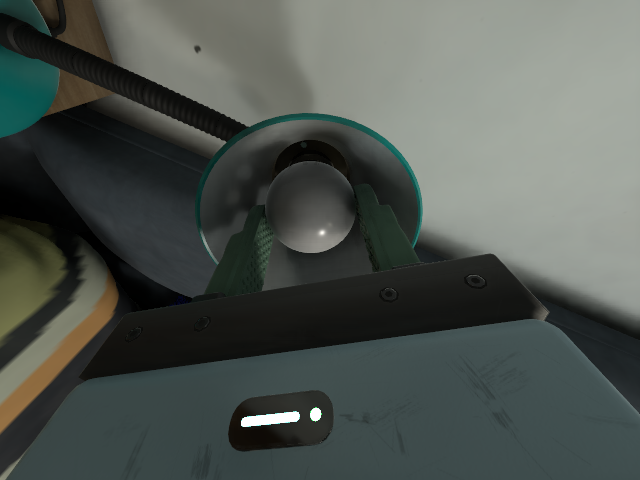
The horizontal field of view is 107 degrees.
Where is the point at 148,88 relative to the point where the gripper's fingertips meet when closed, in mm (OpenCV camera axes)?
(-110, -81, 7)

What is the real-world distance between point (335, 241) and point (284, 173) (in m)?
0.05

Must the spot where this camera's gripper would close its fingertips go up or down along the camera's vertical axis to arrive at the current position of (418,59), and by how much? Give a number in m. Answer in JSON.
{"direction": "up", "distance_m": 0.121}

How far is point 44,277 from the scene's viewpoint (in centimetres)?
27.0

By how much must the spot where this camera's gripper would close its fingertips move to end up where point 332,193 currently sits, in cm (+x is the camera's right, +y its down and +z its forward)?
(1.1, -0.4, -3.0)

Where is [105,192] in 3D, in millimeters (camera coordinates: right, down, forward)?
(-243, -54, 269)

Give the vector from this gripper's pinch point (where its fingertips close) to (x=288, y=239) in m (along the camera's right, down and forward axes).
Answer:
(-0.012, 0.020, -0.021)

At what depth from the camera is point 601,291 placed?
0.908ft

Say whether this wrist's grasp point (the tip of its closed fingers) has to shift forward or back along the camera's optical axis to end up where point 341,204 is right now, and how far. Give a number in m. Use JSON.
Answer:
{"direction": "back", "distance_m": 0.027}

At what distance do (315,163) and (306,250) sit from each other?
0.05m

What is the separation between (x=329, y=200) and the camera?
120 millimetres

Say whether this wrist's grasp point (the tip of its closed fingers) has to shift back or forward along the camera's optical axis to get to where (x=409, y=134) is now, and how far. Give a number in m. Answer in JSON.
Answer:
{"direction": "forward", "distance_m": 0.073}

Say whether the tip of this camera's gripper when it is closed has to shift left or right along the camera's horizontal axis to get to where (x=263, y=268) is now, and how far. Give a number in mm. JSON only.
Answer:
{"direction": "left", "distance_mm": 25}

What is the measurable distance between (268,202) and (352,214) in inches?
1.85

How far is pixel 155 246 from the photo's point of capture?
1.008ft

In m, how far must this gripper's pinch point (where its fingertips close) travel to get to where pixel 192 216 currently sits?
0.18

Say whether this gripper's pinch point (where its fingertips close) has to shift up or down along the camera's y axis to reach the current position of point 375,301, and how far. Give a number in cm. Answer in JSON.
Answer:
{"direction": "down", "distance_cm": 3.5}

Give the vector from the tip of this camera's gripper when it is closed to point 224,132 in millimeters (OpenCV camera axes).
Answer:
(-64, -58, 20)

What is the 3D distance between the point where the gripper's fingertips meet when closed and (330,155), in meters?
0.06

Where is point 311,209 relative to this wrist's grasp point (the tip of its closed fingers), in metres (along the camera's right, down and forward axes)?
(0.001, 0.005, -0.033)
